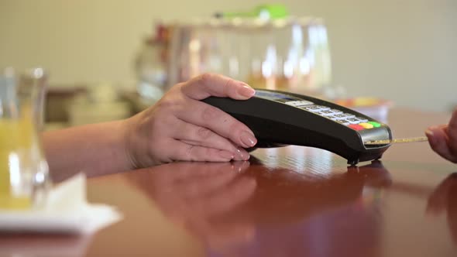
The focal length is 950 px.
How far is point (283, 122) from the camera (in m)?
0.770
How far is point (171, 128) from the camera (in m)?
0.808
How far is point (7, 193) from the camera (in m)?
0.580
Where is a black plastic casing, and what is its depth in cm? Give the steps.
Pixel: (304, 127)
Edges: (202, 101), (388, 147)
Span in pixels = √((388 - 202)² + (147 - 101)²) = 192 px
Physical span ≈ 15.5 cm
Distance from the camera = focal length × physical span / span in pixels = 950 × 15.5 / 192 = 76.7 cm
